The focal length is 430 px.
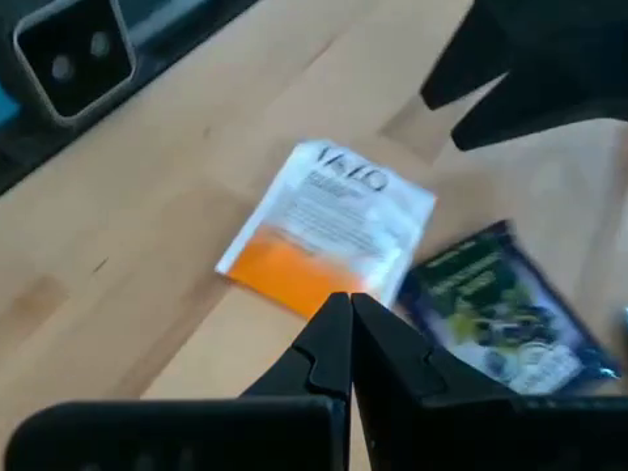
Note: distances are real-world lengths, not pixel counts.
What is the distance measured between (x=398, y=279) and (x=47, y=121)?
152 mm

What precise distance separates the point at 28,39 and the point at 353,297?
5.53 inches

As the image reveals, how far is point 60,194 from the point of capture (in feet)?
0.549

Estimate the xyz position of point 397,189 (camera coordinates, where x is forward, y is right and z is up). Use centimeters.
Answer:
(19.3, 3.8, 2.1)

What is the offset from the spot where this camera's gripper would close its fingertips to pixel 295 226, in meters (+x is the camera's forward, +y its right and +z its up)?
(0.065, -0.019, 0.023)

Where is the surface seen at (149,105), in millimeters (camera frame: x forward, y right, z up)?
(195, -75, 60)

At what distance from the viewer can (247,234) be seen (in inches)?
6.66

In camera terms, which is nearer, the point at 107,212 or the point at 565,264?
the point at 107,212

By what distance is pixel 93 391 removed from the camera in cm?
13.6

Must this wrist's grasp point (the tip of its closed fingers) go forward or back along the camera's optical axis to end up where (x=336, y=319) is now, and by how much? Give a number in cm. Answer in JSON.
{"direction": "back", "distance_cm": 2.2}

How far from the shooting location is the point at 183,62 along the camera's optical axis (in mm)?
212

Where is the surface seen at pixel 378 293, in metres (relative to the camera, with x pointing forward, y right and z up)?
(0.166, 0.025, -0.023)

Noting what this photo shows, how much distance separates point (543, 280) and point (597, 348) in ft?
0.108

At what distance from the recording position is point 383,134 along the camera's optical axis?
20.9 cm

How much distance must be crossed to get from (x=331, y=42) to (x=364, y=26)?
0.087ft

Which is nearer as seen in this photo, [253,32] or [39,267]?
[39,267]

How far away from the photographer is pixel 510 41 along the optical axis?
0.142 metres

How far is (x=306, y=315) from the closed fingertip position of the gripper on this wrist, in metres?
0.052

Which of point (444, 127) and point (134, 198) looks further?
point (444, 127)

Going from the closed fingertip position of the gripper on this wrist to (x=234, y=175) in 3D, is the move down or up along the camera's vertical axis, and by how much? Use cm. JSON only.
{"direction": "up", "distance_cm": 4.5}

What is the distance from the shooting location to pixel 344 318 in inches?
3.44

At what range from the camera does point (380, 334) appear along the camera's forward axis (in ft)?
0.261

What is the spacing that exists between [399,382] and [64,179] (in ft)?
0.531

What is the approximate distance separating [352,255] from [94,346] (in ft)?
0.323

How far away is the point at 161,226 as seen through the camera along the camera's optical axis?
0.167 m

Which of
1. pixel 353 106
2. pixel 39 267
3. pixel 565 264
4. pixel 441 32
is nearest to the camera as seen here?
pixel 39 267

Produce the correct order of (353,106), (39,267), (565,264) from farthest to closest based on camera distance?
1. (353,106)
2. (565,264)
3. (39,267)
